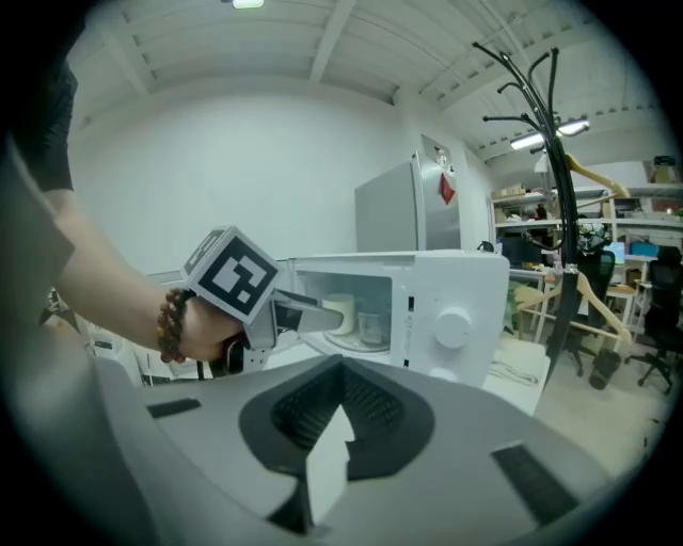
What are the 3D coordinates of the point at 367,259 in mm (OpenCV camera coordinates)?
(44, -18, 252)

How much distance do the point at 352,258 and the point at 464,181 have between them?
2149 mm

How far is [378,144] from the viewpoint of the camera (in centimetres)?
125.0

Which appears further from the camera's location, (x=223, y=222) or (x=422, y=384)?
(x=223, y=222)

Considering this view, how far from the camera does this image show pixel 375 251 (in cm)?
101.3

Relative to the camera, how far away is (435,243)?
74.4 cm

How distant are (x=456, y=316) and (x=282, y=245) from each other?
42.11 inches

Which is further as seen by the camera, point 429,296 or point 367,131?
point 367,131

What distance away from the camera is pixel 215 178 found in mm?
833

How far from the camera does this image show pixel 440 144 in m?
1.283

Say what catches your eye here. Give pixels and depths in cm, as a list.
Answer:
- cup (347, 306): 39.2 cm

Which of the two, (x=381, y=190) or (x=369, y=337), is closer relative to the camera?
(x=369, y=337)

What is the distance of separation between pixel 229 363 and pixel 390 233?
904 millimetres

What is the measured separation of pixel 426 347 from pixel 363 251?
3.213 feet

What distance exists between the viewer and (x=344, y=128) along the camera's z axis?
3.681ft

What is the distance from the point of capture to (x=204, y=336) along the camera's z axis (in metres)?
0.123

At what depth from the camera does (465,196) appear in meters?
1.493

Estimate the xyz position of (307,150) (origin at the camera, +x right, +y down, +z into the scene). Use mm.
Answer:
(-240, -905, 1039)
